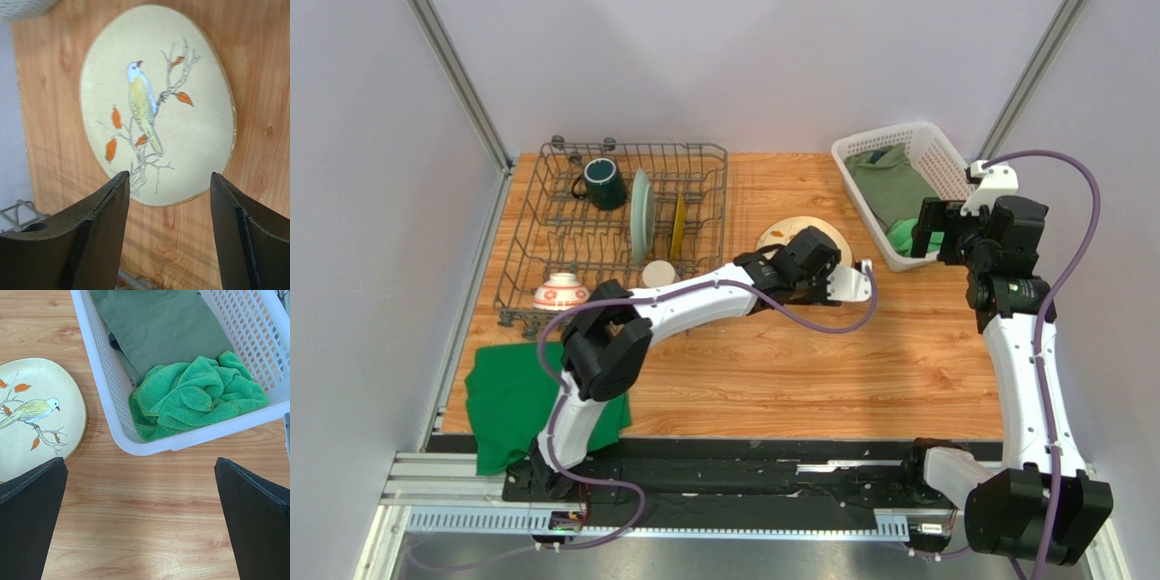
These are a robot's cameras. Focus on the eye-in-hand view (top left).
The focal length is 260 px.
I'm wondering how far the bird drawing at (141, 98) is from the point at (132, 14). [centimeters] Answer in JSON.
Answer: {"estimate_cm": 8.2}
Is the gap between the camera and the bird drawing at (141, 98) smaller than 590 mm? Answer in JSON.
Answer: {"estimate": true}
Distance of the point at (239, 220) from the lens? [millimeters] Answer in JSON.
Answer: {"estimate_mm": 83}
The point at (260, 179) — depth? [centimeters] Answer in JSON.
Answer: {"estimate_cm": 22.5}
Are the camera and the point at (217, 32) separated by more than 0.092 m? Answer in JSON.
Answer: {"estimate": true}
